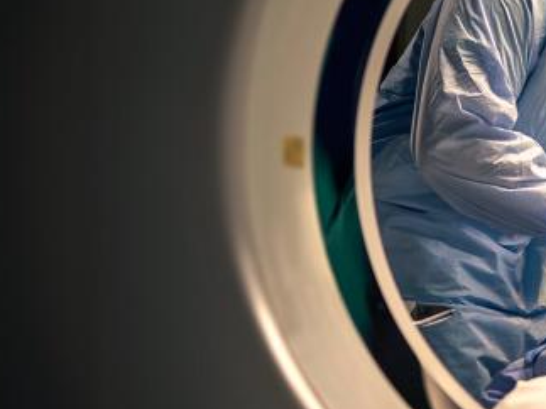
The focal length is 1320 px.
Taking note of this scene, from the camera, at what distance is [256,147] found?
57 centimetres

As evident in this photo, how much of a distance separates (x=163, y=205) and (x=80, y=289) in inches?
1.9

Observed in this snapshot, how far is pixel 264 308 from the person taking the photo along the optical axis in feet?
1.87

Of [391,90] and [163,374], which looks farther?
[391,90]

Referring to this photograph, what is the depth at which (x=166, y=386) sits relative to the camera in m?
0.55

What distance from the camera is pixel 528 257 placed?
1.80 m

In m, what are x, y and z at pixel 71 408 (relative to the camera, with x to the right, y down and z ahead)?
(-0.08, 0.08, 0.55)

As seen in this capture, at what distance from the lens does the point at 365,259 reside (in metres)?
1.00

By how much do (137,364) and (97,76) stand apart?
12 cm

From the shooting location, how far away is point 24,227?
54 centimetres

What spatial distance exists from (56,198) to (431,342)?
1.20 m

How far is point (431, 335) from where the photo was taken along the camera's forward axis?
169 cm

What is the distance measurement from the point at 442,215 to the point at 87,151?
1220 mm

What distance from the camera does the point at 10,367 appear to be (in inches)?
21.6

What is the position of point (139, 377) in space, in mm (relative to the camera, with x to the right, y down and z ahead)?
(-55, 71, 552)

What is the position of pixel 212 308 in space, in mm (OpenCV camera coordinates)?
(-25, 43, 554)

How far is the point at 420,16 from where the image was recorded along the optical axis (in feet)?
13.3

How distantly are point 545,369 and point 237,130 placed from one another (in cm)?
127

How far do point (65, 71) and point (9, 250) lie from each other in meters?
0.08
